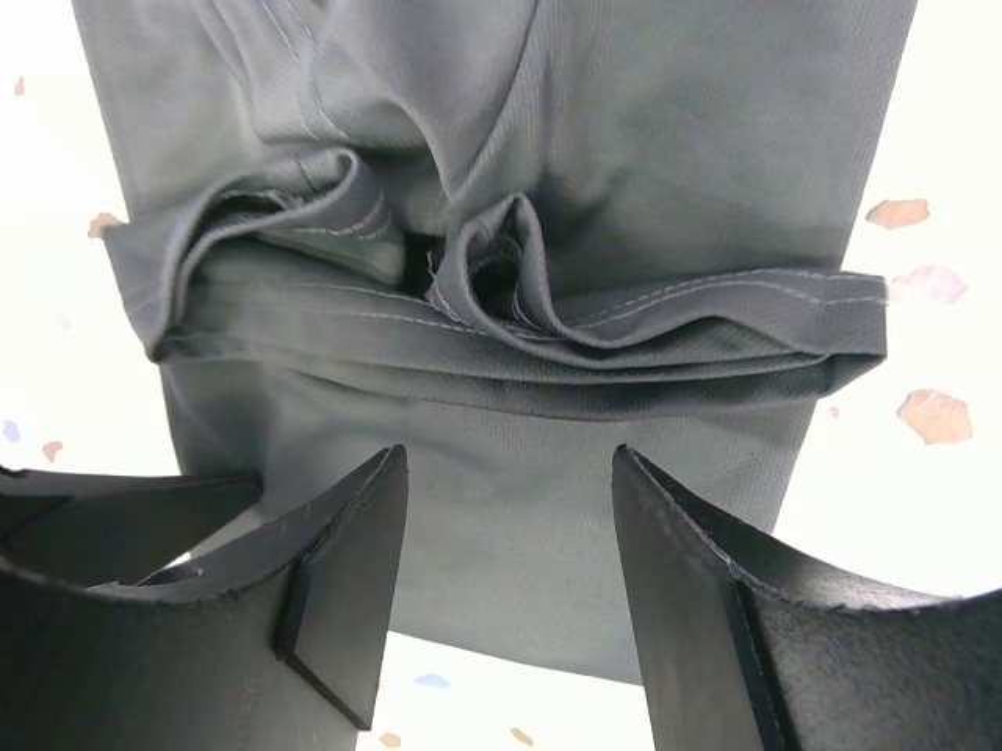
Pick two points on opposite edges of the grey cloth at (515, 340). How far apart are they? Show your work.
Real span ~ 19.2 cm
Opposite edges: (143, 340), (883, 340)
Apparent span = 883 - 143 = 740 px
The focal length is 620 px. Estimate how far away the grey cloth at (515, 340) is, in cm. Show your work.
Distance from the camera = focal length * real span / apparent span = 620 * 19.2 / 740 = 16.1 cm
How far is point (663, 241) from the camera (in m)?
0.163
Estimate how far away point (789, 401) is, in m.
0.148
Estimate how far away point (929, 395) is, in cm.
16.4
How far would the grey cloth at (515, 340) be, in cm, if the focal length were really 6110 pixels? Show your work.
Distance from the camera = focal length * real span / apparent span = 6110 * 19.2 / 740 = 158.5 cm
